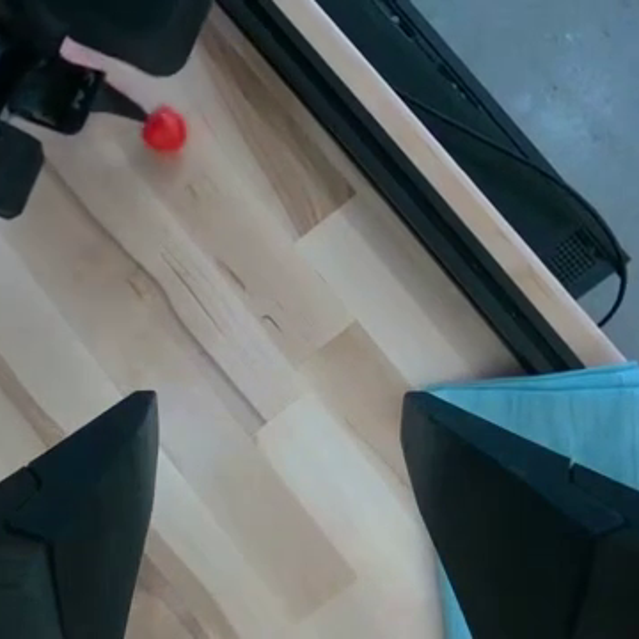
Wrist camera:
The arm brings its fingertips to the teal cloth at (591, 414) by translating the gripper 16.2 centimeters right, 8.8 centimeters down and 15.1 centimeters forward.
